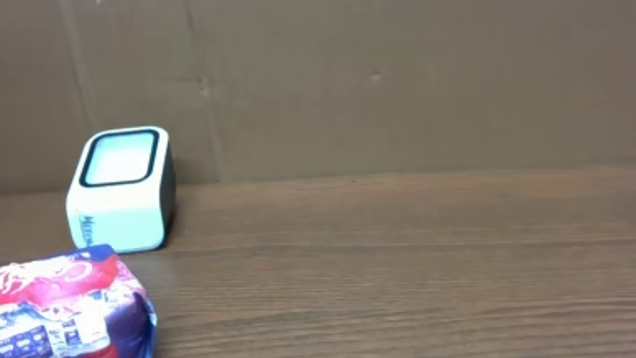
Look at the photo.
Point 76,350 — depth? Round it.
12 inches.
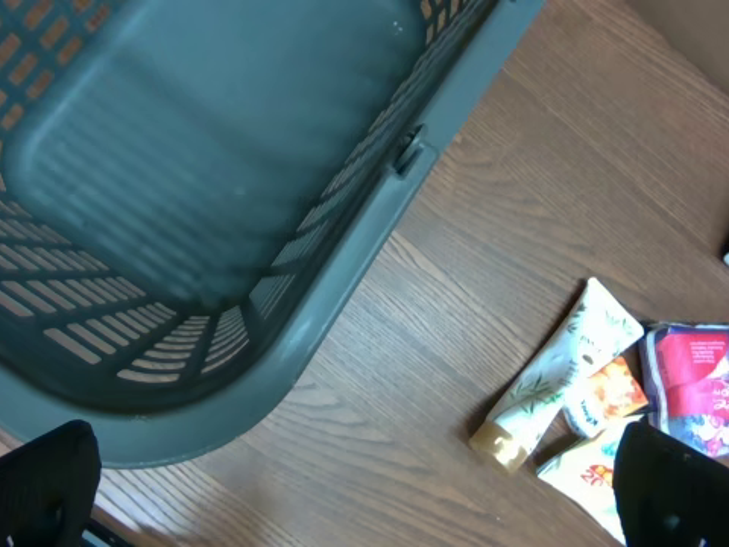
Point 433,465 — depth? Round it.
19 inches.
